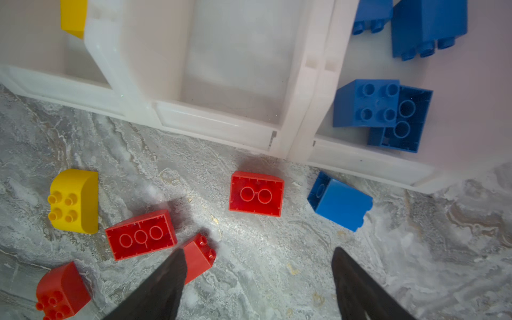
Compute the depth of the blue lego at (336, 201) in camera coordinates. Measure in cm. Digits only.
15
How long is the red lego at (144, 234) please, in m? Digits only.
0.07
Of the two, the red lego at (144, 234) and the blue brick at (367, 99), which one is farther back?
red lego
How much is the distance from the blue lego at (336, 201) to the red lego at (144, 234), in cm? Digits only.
18
